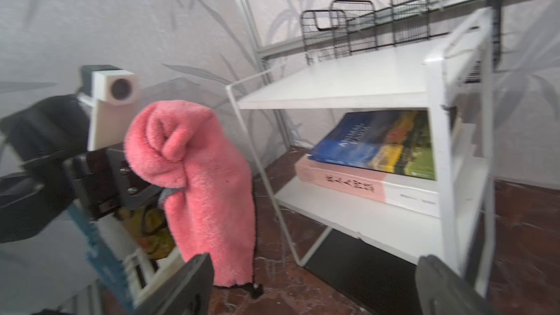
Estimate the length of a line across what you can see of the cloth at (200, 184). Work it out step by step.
True size ≈ 20.3 cm
Edges: (153, 103), (253, 276)
Size in pixels = √((253 − 153)² + (276 − 103)²) = 200 px
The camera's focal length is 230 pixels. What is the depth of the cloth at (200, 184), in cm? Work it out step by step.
Distance = focal length × true size / size in pixels = 230 × 20.3 / 200 = 23.3 cm
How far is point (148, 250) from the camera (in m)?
0.596
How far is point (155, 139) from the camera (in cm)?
22.0
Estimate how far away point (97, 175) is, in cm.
25.3
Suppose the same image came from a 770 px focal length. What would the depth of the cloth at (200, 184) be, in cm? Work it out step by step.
Distance = focal length × true size / size in pixels = 770 × 20.3 / 200 = 78.2 cm
